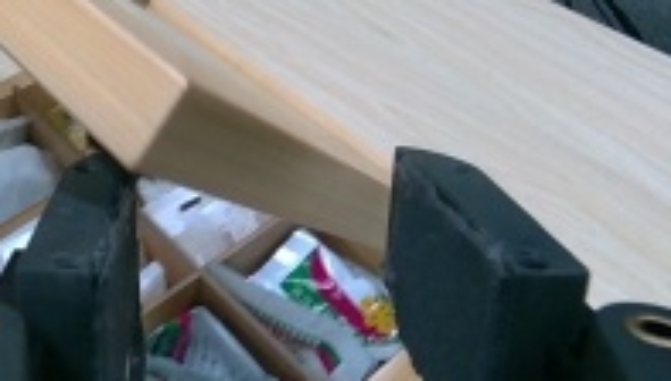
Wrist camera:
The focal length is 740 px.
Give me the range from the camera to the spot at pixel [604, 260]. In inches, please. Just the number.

15.6

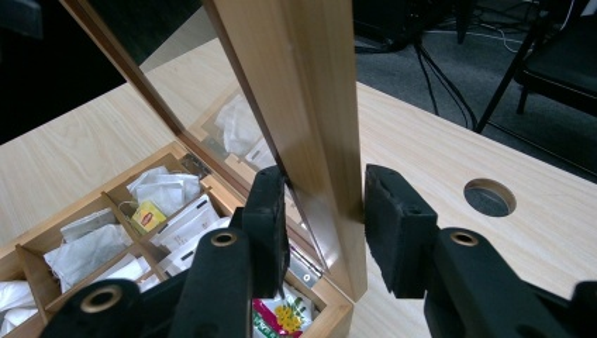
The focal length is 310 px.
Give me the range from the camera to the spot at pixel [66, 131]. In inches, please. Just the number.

17.8

